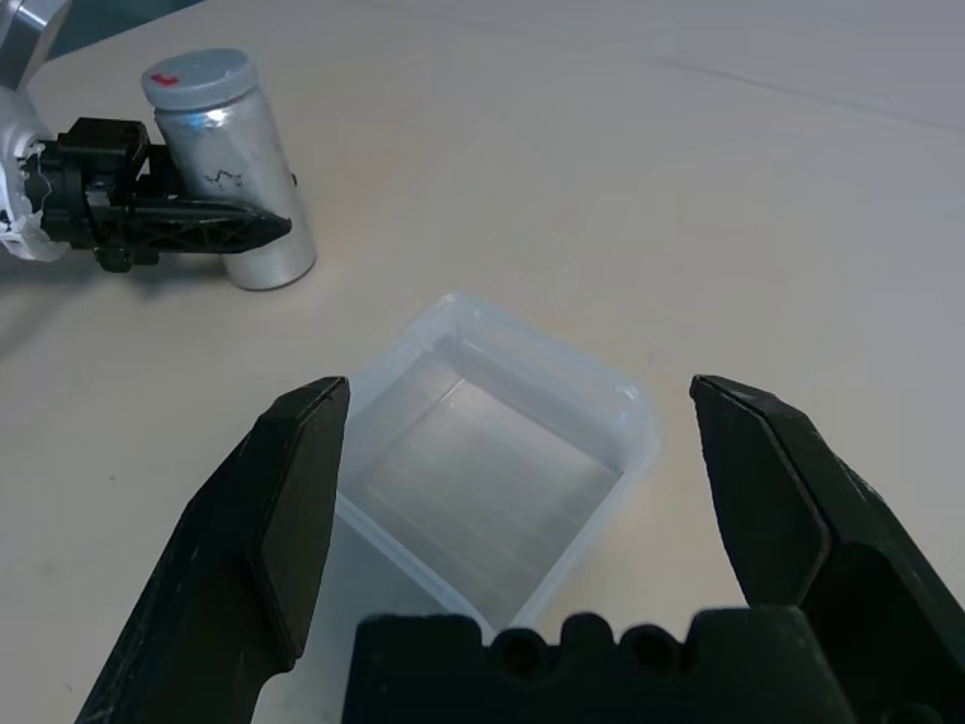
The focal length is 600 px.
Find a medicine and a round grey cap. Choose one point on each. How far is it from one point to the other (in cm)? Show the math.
Medicine: at (213, 112), depth ≈ 28.6 cm
Round grey cap: at (202, 79), depth ≈ 28.1 cm
Difference in the image plane ≈ 1.4 cm
Depth difference = 28.6 - 28.1 = 0.5 cm
Straight-line distance = sqrt(difference in the image plane^2 + depth difference^2) = sqrt(1.4^2 + 0.5^2) = 1.5 cm
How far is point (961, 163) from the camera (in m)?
0.37
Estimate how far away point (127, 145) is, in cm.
29.2
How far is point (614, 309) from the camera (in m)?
0.32
